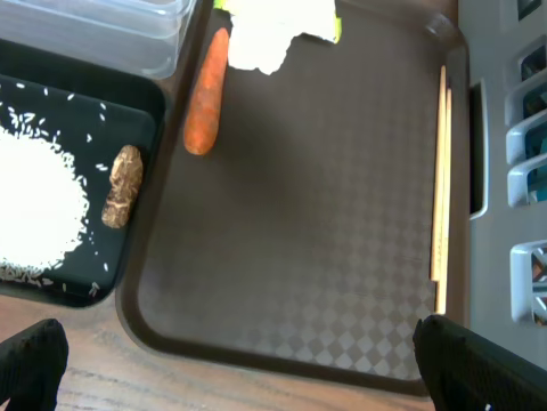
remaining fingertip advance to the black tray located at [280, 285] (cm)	18.4
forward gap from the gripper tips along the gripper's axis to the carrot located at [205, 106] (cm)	27.4
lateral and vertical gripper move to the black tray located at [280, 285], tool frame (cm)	right by 3.4; down by 12.9
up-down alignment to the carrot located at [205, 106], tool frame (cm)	up by 0.4
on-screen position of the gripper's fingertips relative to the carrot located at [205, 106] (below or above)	below
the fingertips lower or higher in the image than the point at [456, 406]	higher
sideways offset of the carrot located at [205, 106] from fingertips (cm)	left by 3.3
